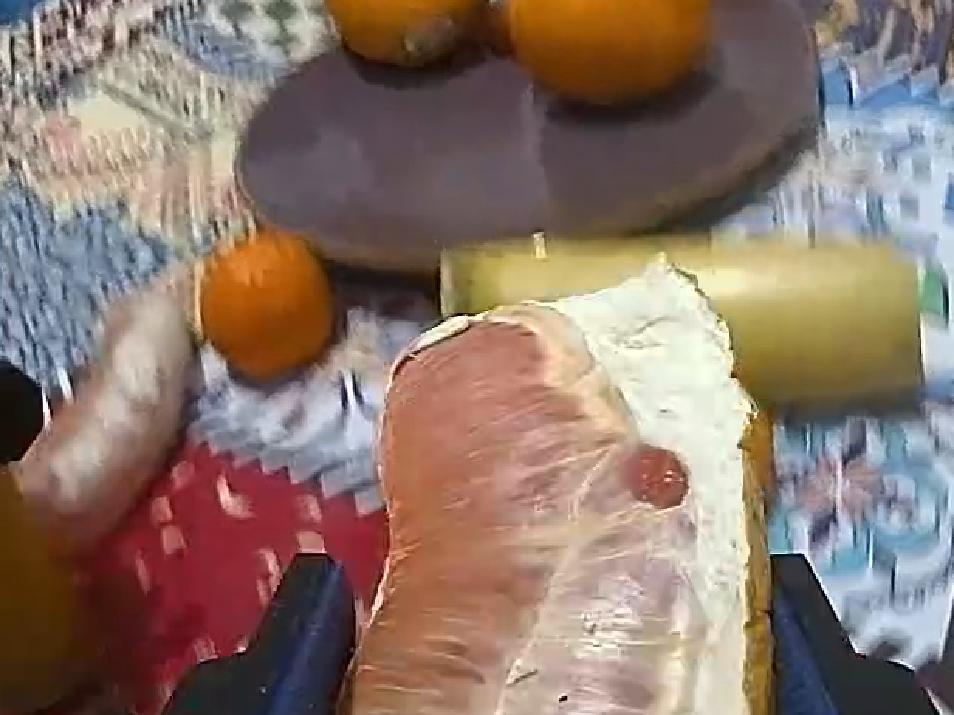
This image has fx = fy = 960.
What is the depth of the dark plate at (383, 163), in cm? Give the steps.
Physical span ≈ 18.3 cm
Opposite edges: (242, 186), (816, 80)
Span in the image = √((816 - 242)² + (186 - 80)²) = 584 px
Depth = focal length × physical span / span in the image = 960 × 18.3 / 584 = 30.1 cm
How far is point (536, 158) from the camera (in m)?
0.301
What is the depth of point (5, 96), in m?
0.448
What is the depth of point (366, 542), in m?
0.206
